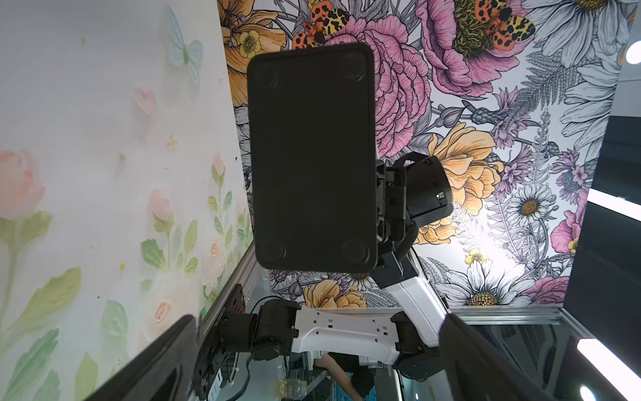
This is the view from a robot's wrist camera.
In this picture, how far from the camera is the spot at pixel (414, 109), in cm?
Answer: That's 64.6 centimeters.
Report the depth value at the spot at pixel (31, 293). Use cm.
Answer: I'd estimate 20.7 centimeters.
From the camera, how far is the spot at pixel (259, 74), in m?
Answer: It's roughly 0.125 meters from the lens.
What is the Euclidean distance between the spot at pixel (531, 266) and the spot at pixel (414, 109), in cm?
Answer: Estimated: 57.5 centimeters.
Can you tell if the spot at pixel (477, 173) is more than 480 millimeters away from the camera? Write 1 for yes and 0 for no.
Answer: 1
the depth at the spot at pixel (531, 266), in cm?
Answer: Approximately 76.0 centimeters.
